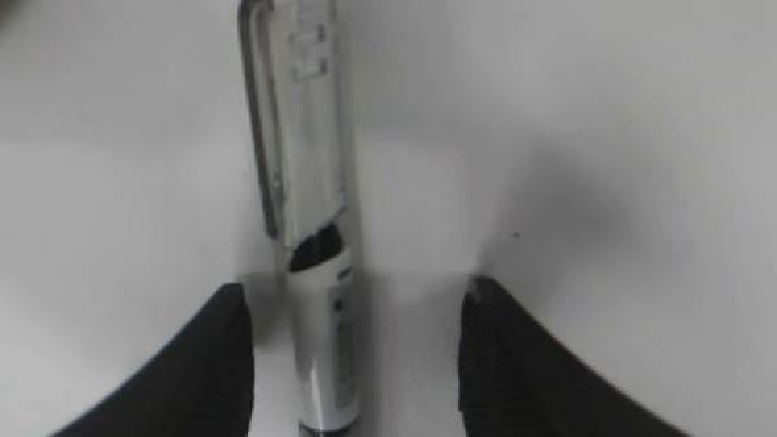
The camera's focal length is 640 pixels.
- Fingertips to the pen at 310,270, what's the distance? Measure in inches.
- 0.6 in in a straight line.
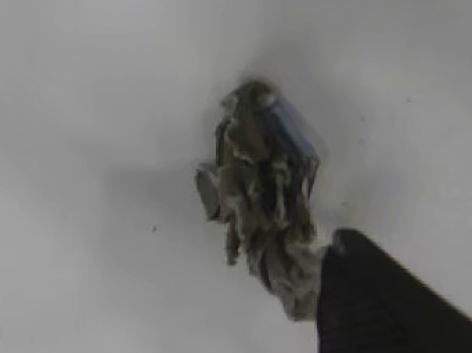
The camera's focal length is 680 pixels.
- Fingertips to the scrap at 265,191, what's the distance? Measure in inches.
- 1.3 in in a straight line.
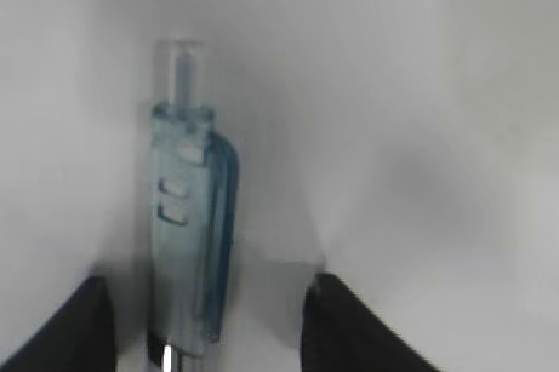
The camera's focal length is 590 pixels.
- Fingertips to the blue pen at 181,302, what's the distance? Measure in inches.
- 0.5 in in a straight line.
